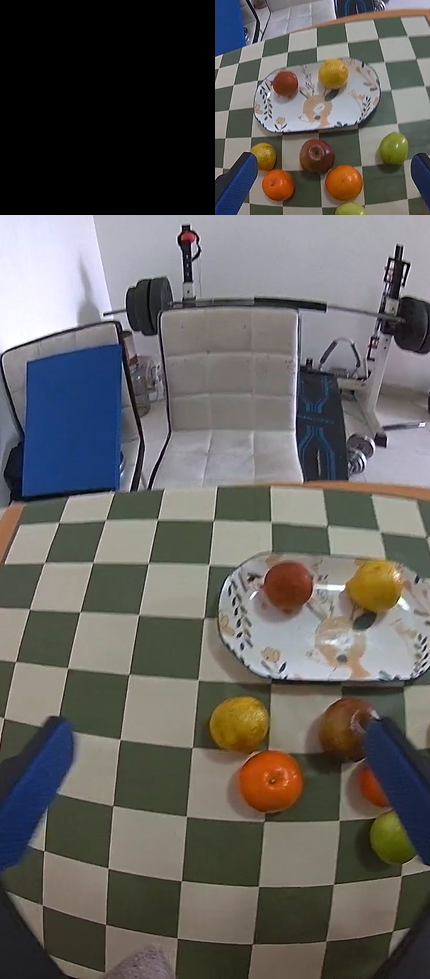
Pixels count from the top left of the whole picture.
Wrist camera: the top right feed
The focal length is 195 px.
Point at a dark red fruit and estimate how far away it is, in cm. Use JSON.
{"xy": [286, 83], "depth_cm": 39.6}
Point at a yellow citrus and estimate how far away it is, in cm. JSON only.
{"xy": [334, 74], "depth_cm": 38.0}
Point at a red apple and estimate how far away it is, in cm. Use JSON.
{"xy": [317, 156], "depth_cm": 32.2}
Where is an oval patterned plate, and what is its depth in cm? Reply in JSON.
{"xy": [360, 106], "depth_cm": 39.7}
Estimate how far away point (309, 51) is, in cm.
49.7
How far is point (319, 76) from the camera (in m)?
0.392
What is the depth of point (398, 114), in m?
0.386
